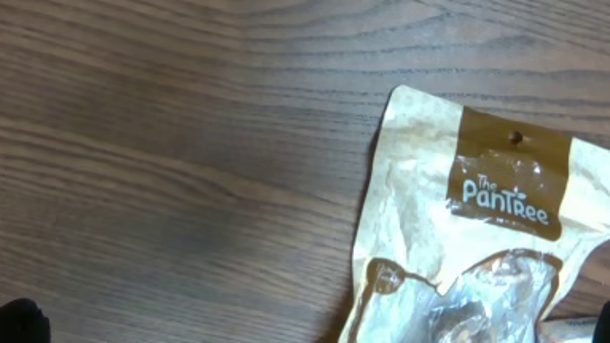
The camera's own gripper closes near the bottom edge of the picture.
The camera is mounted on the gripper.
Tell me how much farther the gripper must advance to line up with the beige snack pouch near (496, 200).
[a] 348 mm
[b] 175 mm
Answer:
b
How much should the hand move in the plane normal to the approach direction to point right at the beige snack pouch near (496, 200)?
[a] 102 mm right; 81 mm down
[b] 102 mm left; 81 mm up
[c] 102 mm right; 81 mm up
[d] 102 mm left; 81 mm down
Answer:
a
